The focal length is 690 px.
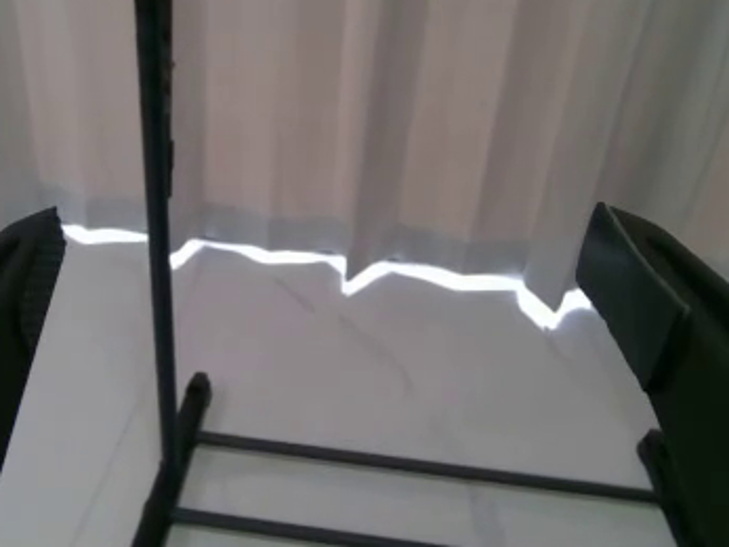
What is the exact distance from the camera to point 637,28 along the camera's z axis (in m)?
1.130

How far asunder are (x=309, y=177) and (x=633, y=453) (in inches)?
27.75

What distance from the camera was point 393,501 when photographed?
3.249ft

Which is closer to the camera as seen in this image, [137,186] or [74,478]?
[74,478]

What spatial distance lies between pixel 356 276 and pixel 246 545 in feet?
1.988

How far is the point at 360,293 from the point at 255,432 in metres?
0.407

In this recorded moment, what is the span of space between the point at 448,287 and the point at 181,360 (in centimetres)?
54.9

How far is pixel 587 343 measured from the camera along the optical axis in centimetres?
134.0

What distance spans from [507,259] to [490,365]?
0.755ft

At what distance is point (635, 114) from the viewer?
1.214m

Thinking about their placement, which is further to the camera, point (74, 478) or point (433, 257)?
point (433, 257)

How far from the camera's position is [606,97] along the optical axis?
1194mm

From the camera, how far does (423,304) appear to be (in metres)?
1.370

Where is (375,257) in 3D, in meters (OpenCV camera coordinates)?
(0.018, -0.031, 1.355)

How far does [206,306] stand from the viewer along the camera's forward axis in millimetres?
1273

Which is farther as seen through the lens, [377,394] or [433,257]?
[433,257]

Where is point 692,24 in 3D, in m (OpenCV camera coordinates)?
(0.512, -0.394, 1.135)

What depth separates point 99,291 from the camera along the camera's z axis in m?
1.250

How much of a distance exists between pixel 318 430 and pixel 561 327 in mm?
547

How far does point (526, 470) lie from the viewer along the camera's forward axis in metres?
1.072

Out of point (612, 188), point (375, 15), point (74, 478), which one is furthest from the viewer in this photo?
point (612, 188)

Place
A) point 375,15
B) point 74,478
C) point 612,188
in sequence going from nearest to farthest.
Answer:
1. point 74,478
2. point 375,15
3. point 612,188

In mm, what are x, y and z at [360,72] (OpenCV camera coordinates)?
(-8, -342, 1162)
